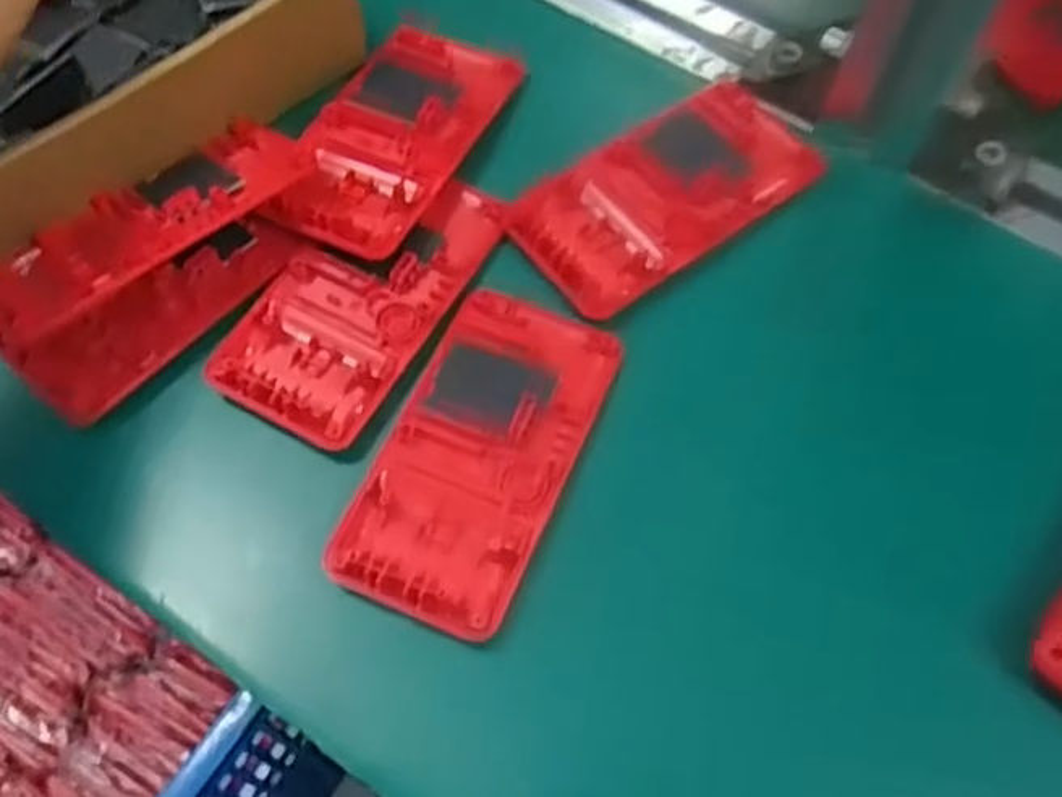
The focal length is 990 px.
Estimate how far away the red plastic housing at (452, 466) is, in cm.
33.9
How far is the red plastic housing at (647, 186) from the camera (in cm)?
38.5
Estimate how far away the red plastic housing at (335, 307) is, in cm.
36.8
